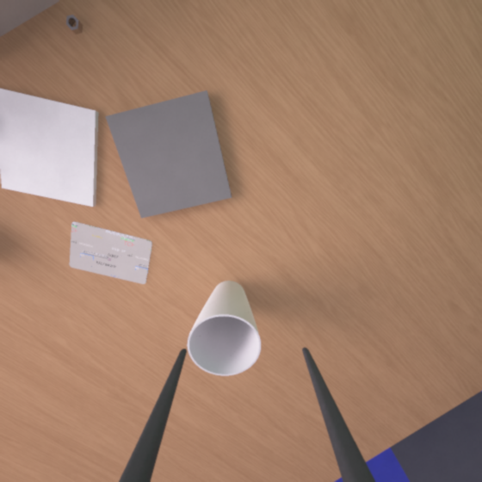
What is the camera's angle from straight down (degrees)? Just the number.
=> 15
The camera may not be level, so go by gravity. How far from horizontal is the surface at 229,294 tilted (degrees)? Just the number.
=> 82
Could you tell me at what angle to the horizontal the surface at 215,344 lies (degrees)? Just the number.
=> 82
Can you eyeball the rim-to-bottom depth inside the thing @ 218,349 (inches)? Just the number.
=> 3.0
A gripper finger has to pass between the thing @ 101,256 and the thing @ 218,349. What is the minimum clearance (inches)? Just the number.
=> 3.1
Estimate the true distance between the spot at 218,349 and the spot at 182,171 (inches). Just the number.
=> 6.8
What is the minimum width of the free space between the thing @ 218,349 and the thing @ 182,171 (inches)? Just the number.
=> 3.5
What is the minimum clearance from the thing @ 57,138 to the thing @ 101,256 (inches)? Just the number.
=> 0.8
